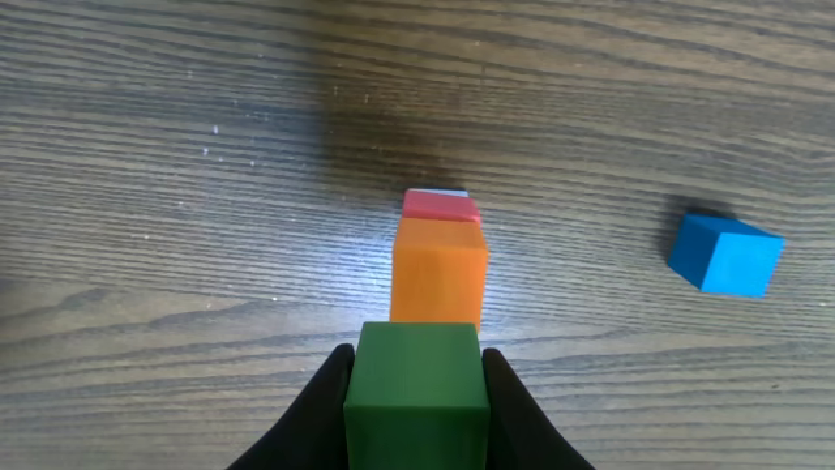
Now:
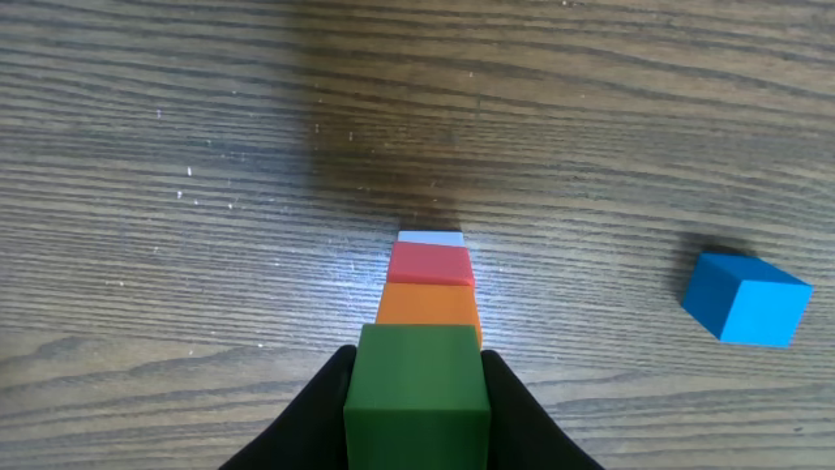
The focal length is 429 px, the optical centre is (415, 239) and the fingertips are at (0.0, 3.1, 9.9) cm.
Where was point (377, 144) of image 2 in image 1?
[390, 106]
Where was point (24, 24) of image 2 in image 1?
out of view
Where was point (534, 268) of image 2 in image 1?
[532, 226]
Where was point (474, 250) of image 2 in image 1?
[477, 207]
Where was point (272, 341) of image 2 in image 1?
[286, 295]
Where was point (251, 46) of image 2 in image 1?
[277, 13]
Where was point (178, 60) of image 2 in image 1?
[210, 25]
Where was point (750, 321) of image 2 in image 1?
[728, 274]
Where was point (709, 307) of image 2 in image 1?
[692, 262]
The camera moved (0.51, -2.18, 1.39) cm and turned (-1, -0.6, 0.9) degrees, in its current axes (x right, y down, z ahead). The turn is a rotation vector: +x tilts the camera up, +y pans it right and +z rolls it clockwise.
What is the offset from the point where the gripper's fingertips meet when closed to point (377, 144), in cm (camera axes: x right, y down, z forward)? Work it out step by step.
Match in image 1: (390, 106)
Lens distortion: small
Without the rotation = (390, 106) rotated by (1, 0.6, -0.9) degrees = (392, 98)
Shift in y = 98 − 144 = -46 px
Pixels from centre = 98 − 239 = -141 px
Depth = (focal length × move down − pixels from centre × move ahead) / shift = (429 × (-2.18) − (-141) × 1.39) / (-46) = (-935.22 − (-195.99)) / (-46) = -739.23 / (-46) = 16.1 cm
Right of the camera = (x − centre x) × depth / focal length = (377 − 415) × 16.1 / 429 = -1.4 cm
Down from the camera = (y − centre y) × depth / focal length = (144 − 239) × 16.1 / 429 = -3.6 cm
From the fingertips = (right, down, depth) − fingertips = (-1.4, -3.6, 16.1) − (0.0, 3.1, 9.9) = (-1.4, -6.7, 6.2) cm
Between the fingers? no
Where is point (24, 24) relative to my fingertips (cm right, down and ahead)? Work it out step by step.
Match in image 1: out of view, so can't triangulate
Estimated depth ≈ 15.3 cm
Right of the camera ≈ -14.1 cm
Down from the camera ≈ -7.7 cm
From the fingertips = (right, down, depth) − fingertips = (-14.1, -7.7, 15.3) − (0.0, 3.1, 9.9) = (-14.1, -10.8, 5.4) cm
Between the fingers? no
